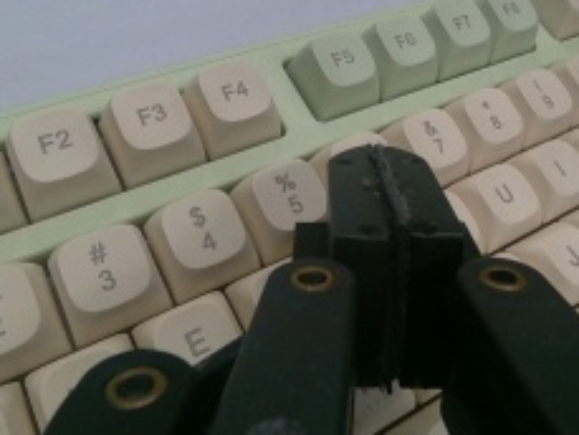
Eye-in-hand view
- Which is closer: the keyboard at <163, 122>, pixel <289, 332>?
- pixel <289, 332>
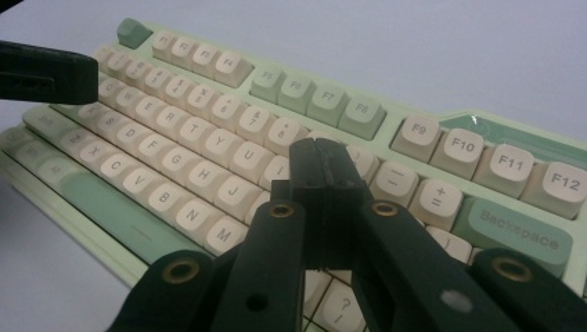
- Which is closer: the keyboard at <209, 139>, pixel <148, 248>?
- pixel <148, 248>
